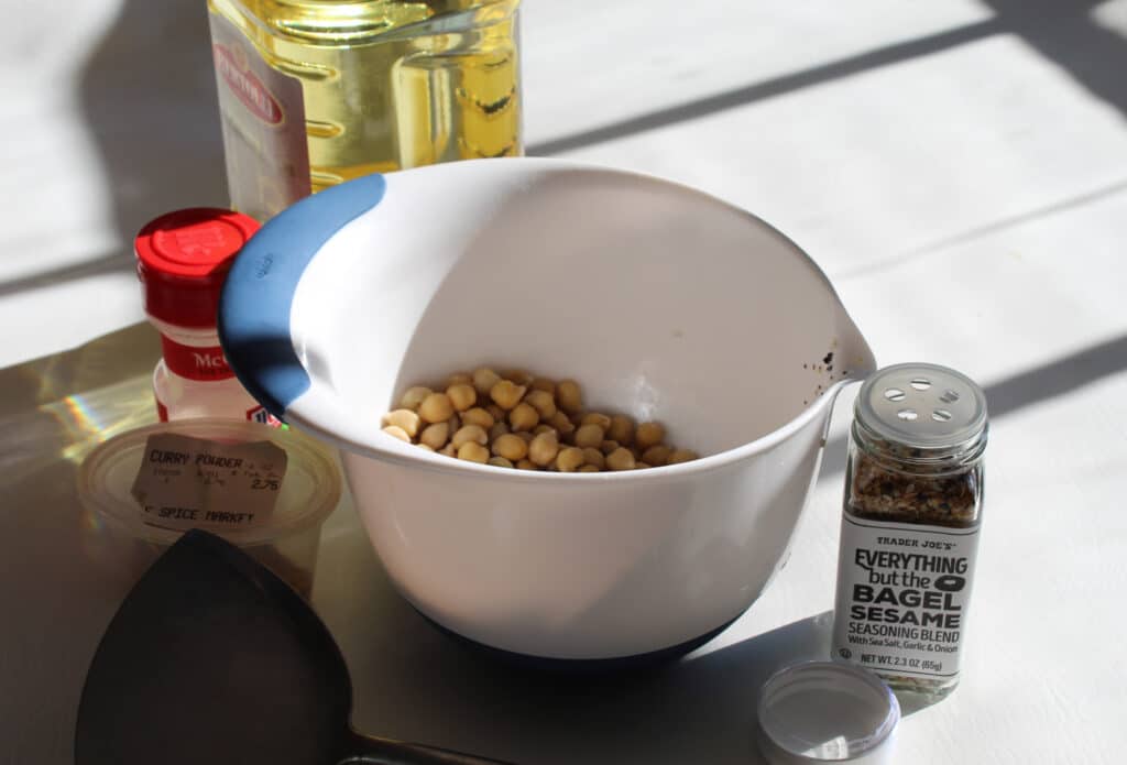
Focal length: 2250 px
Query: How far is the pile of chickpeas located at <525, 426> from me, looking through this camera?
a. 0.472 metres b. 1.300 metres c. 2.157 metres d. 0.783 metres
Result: d. 0.783 metres
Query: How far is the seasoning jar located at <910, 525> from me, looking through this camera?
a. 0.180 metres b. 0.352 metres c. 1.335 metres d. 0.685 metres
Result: d. 0.685 metres
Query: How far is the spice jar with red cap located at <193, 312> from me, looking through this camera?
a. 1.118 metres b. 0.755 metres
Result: b. 0.755 metres
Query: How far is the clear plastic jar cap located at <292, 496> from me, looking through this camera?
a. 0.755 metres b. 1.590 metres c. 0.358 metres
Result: a. 0.755 metres
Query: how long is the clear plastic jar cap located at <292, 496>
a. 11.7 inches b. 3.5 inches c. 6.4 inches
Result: b. 3.5 inches
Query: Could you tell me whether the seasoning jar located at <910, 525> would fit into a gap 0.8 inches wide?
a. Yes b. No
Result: b. No
